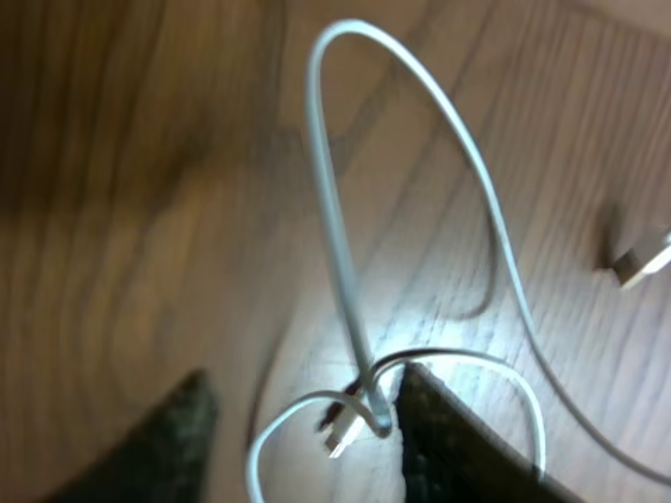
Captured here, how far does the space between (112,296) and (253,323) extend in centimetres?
5.2

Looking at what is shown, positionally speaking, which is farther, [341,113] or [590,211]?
[590,211]

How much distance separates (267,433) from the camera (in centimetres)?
18.0

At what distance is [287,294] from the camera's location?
171 mm

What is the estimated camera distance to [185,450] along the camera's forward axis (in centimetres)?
7.5

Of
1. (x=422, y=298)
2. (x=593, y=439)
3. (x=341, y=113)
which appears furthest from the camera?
(x=593, y=439)

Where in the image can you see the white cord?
(338, 252)

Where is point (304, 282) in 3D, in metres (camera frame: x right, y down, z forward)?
(-0.012, 0.012, 0.171)

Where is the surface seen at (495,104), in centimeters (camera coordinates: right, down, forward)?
(5.9, -5.5, 17.4)

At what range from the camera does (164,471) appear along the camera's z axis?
0.07m

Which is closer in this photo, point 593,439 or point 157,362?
point 157,362

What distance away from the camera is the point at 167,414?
0.07 metres

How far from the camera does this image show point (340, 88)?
16.0 cm

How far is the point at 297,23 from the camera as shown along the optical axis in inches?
6.02

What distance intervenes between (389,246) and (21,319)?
13.6 cm

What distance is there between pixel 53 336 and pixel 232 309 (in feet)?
0.21

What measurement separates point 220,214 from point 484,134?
10.3 centimetres

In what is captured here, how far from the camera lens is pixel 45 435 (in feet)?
0.53
